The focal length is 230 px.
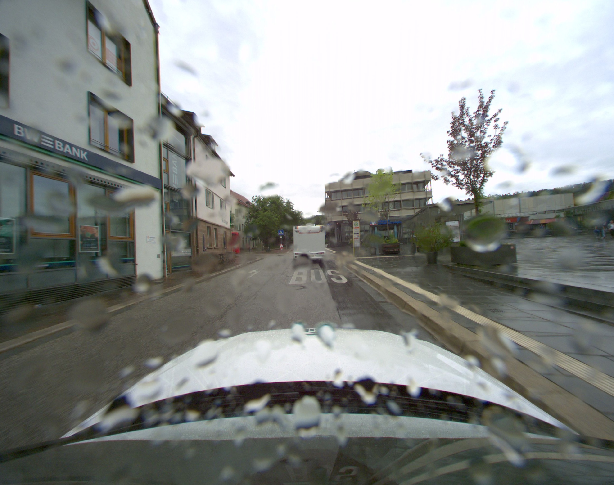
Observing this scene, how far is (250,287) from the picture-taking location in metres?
7.98

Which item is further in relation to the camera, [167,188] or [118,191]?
[167,188]

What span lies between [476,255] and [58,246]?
45.1ft

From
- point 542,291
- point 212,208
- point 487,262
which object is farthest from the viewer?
point 212,208

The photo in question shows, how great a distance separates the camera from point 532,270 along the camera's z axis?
661 centimetres

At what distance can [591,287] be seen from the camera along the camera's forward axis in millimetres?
4407

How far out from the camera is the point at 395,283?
281 inches

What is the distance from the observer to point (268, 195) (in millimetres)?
50139

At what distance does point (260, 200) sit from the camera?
159ft

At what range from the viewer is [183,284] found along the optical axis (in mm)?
8801

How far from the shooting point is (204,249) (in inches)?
570

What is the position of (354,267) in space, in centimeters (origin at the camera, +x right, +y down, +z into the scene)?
(216, 131, 1145)

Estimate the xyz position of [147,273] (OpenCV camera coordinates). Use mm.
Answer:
(-6902, 1333, 9675)

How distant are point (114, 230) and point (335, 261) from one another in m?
12.6

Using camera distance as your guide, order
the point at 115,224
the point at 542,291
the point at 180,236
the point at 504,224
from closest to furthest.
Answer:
the point at 542,291 < the point at 115,224 < the point at 180,236 < the point at 504,224

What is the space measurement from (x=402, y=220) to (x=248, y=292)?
4243cm

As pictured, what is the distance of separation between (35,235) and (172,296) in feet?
12.1

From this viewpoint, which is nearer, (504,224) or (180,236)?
(180,236)

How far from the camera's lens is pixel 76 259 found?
23.0 ft

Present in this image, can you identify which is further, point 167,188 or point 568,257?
point 167,188

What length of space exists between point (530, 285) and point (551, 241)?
2393 cm

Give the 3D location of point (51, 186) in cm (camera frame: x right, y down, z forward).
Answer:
(-776, -161, 688)

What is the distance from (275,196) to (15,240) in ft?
155
